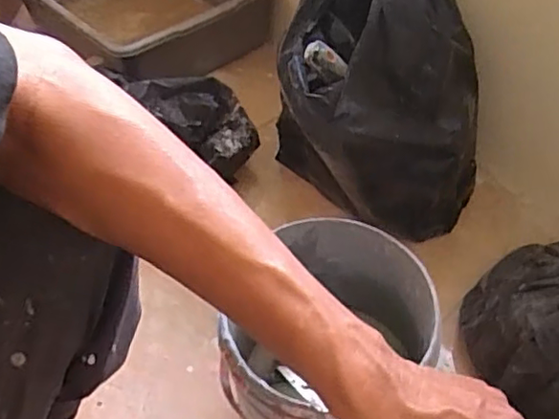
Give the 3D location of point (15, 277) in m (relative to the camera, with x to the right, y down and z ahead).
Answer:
(-0.132, 0.034, 0.332)

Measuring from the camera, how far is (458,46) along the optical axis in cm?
59.3

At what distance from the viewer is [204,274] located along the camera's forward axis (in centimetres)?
31.3

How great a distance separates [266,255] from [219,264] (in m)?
0.025

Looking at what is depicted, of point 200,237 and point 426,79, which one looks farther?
point 426,79

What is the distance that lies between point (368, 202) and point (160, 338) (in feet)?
0.875

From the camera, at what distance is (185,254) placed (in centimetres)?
31.0

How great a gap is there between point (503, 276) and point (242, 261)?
1.374 feet

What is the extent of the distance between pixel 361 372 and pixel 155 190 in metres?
0.136

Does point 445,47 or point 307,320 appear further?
point 445,47

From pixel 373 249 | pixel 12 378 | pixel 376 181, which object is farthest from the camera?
pixel 376 181

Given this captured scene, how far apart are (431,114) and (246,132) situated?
246 millimetres

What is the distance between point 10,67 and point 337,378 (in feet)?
0.699

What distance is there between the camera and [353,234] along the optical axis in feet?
1.708

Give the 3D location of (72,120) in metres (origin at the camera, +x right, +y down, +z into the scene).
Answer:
(-0.097, -0.043, 0.297)

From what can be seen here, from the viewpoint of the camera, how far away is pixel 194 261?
1.018ft

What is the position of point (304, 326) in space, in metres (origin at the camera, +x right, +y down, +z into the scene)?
(0.014, 0.057, 0.302)

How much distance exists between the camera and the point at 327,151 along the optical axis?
63.2 centimetres

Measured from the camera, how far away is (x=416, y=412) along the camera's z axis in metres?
0.301

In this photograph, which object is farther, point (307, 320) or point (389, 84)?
point (389, 84)

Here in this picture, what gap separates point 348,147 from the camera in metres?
0.597

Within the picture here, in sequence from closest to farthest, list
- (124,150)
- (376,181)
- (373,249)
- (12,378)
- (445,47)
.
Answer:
1. (124,150)
2. (12,378)
3. (373,249)
4. (445,47)
5. (376,181)

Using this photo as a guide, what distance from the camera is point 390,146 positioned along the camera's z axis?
0.588 m
